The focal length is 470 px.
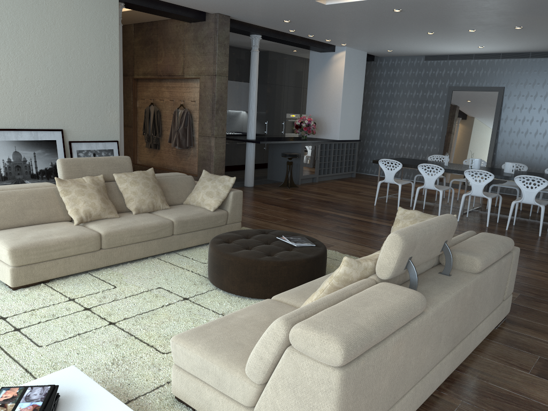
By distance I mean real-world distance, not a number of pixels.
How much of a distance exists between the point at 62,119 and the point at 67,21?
1197 mm

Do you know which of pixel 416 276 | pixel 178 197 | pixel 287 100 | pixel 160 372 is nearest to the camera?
pixel 416 276

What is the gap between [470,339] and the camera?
2.97m

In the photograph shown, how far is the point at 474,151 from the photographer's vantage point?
418 inches

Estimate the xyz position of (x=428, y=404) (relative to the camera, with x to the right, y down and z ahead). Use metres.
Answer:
(0.83, 1.07, 2.57)

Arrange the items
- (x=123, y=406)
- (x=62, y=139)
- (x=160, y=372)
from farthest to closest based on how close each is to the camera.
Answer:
(x=62, y=139), (x=160, y=372), (x=123, y=406)

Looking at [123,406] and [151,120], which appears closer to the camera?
[123,406]

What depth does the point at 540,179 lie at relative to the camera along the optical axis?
704cm

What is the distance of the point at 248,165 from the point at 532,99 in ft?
19.9

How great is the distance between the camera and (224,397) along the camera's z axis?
2.18 metres

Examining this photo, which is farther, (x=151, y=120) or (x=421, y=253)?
(x=151, y=120)

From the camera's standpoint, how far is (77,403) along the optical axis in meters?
2.11

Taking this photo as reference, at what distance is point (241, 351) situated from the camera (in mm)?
2228

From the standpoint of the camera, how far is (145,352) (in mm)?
2893

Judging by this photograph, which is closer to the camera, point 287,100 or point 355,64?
point 355,64

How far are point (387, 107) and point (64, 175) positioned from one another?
9.17 meters

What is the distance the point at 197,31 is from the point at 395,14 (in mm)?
3219

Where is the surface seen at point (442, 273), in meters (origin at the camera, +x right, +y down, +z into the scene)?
(1.03, 0.42, 2.89)

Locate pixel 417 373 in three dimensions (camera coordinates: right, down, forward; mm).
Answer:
(701, 822, 2325)

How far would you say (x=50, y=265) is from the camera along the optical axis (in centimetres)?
389

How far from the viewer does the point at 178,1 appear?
6940 mm

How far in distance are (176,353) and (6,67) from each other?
459 cm

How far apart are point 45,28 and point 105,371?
461cm
